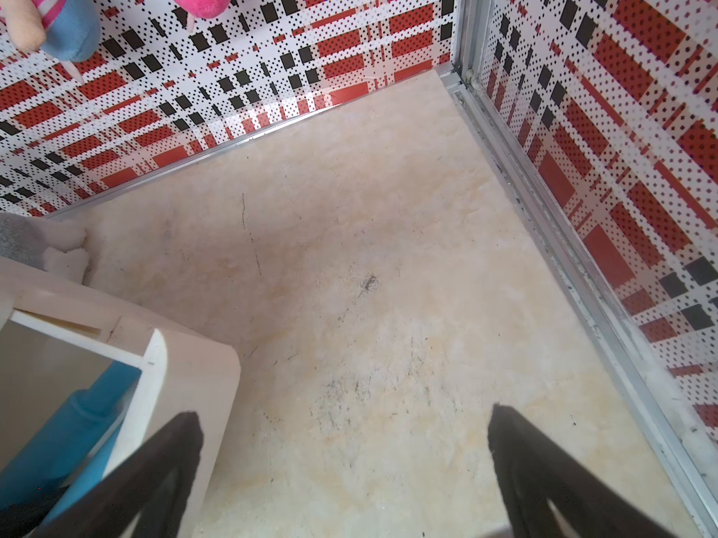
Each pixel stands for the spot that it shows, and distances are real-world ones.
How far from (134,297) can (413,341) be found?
16.58 inches

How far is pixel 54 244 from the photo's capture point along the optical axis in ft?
1.474

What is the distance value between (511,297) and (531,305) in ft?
0.070

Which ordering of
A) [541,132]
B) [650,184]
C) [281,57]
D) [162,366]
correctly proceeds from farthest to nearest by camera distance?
[281,57], [541,132], [650,184], [162,366]

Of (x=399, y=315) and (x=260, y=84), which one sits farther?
(x=260, y=84)

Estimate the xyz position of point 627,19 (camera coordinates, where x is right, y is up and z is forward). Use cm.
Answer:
(22.9, 19.9, 26.8)

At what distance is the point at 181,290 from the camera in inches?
17.15

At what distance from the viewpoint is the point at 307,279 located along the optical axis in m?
0.407

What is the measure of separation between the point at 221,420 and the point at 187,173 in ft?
1.551

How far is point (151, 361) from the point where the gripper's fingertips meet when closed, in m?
0.127

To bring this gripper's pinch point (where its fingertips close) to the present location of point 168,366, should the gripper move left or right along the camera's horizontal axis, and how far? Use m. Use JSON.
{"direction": "left", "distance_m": 0.099}

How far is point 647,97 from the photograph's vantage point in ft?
0.891

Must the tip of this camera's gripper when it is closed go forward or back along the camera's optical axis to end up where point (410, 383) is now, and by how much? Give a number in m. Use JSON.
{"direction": "forward", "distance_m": 0.243}

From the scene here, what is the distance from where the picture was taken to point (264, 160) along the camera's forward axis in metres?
0.506

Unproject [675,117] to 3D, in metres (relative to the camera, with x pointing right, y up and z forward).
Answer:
(0.255, 0.115, 0.257)

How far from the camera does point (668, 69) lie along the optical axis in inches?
9.85

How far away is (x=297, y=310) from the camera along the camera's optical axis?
0.392 m

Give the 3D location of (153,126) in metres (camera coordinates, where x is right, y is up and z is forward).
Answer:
(-0.369, 0.238, 0.515)

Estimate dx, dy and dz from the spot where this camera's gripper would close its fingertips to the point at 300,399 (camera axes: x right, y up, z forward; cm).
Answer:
(-6.4, -9.3, 25.4)

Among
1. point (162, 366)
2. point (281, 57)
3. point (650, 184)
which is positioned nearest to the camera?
point (162, 366)

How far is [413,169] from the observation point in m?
0.448

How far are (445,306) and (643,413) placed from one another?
0.204 meters

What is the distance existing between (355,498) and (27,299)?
0.313m

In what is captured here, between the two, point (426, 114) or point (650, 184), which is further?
point (426, 114)

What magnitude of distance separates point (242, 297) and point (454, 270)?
284 mm

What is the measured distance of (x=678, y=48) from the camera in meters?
0.240

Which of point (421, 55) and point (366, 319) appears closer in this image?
point (366, 319)
